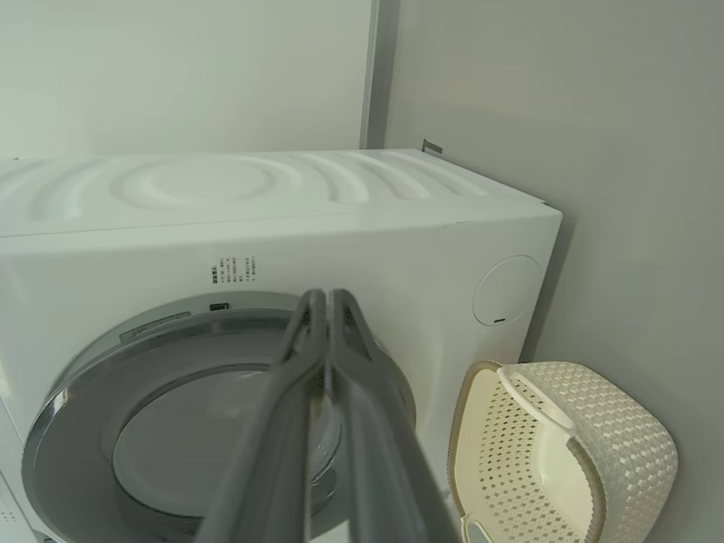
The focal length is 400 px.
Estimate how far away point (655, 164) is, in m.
0.39
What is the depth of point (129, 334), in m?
0.40
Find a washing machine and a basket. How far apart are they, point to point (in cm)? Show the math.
Washing machine: at (66, 301), depth ≈ 38.3 cm
Basket: at (531, 453), depth ≈ 56.8 cm
Gap across the image ≈ 59.3 cm
Depth gap = 56.8 - 38.3 = 18.5 cm
Straight-line distance = √(gap across the image² + depth gap²) = √(59.3² + 18.5²) = 62.1 cm
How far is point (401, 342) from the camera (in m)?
0.50
